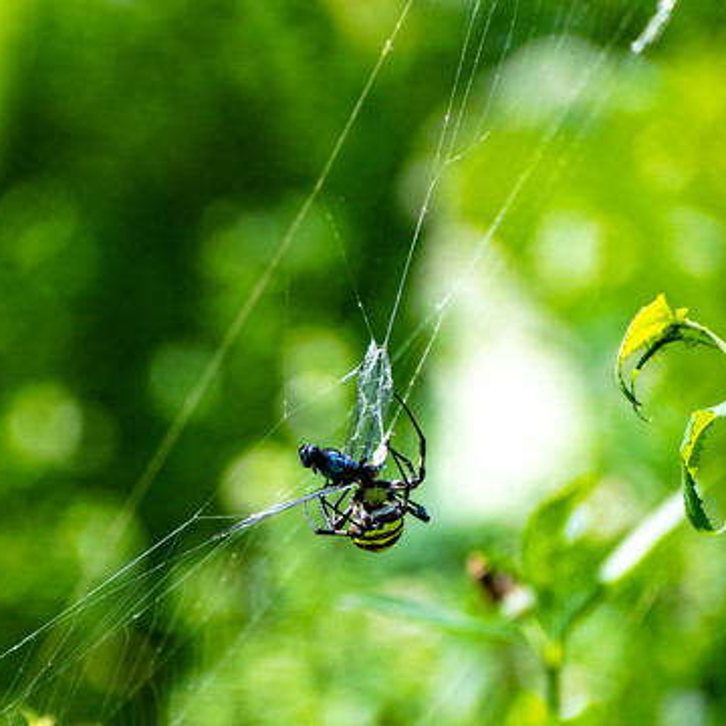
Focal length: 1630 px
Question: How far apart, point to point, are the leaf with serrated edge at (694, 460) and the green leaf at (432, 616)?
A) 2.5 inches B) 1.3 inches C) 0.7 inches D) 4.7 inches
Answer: D

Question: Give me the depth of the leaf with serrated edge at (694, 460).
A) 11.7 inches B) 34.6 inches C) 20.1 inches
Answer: A

